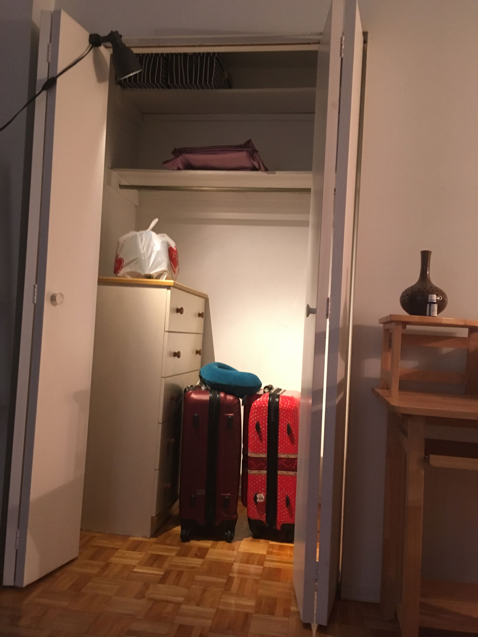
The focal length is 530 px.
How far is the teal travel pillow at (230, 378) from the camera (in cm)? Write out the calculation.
Endpoints: (200, 369), (261, 387)
Physical span: about 31.1 cm
Span in the image = sqrt((261 - 200)^2 + (387 - 369)^2) = 64 px
Depth = focal length * physical span / span in the image = 530 * 31.1 / 64 = 257.5 cm
